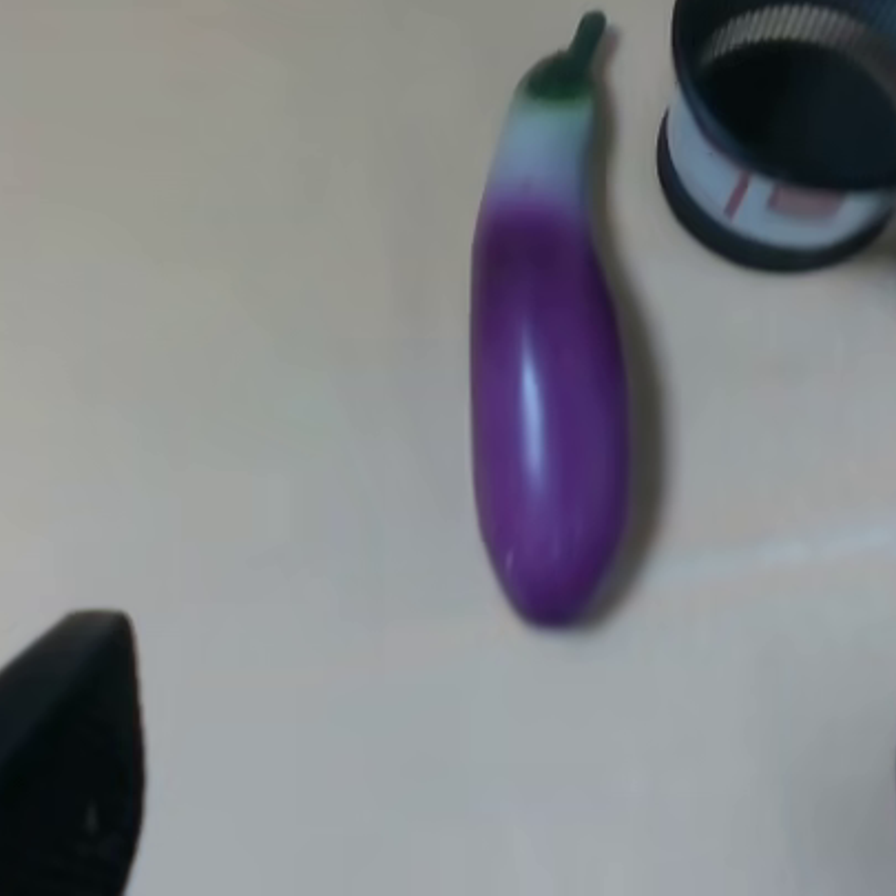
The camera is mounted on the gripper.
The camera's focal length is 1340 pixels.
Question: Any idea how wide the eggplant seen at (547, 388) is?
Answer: My estimate is 4.5 cm.

